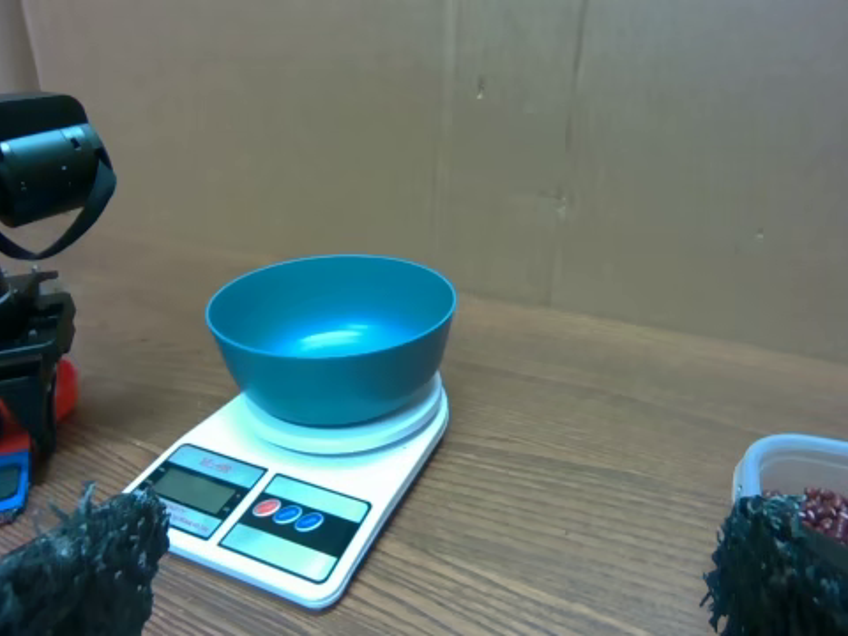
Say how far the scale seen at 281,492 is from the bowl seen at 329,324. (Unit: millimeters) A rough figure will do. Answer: 164 mm
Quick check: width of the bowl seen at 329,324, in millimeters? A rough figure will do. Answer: 138 mm
